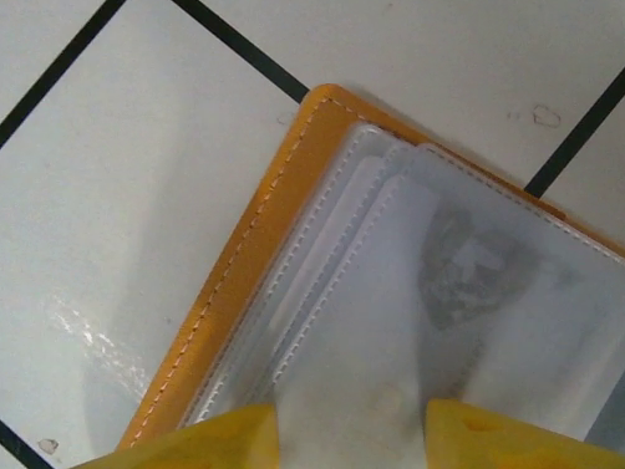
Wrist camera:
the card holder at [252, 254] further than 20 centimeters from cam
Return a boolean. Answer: False
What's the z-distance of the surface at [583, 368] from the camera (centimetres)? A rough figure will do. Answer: The surface at [583, 368] sits about 9 centimeters away.
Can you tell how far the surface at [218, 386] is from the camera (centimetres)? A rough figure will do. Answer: Its depth is about 10 centimeters.
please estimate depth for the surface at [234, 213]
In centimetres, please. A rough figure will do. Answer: It's 11 centimeters away.
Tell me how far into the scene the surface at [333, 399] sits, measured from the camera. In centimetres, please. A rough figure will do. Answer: The surface at [333, 399] sits about 9 centimeters away.
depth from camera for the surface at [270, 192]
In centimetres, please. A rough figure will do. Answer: 11 centimeters, roughly.
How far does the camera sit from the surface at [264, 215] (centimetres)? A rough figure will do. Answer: Roughly 11 centimeters.
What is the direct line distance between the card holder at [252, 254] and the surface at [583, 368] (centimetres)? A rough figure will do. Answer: I'd say 7 centimeters.
